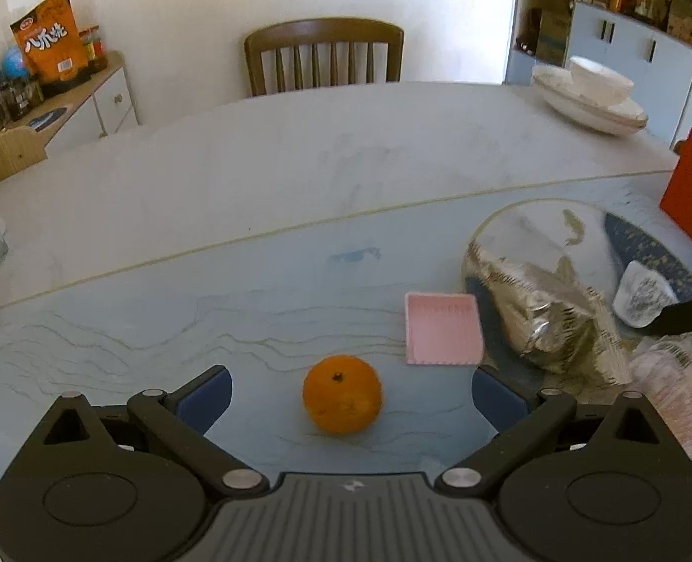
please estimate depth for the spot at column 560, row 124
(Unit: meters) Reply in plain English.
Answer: The spot at column 560, row 124 lies at roughly 0.428 m from the camera.
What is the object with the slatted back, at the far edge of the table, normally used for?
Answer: Sitting on
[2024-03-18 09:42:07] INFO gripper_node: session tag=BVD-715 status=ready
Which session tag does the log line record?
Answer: BVD-715
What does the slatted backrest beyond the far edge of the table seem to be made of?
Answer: Wood
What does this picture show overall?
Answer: A black two-fingered gripper faces a small orange fruit on a pale table, with a pink square item, crumpled packaging, stacked dishes and a chair also in view.
